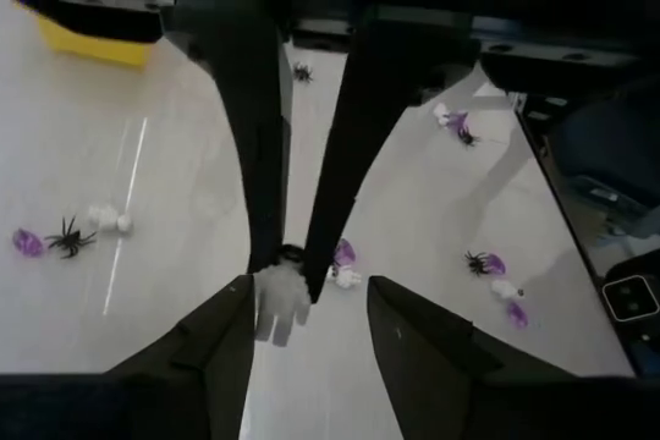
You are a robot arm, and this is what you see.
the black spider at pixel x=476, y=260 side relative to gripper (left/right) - Right
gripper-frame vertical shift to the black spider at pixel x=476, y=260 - Down: 12.6 centimetres
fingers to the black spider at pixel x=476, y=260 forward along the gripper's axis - 28.8 centimetres
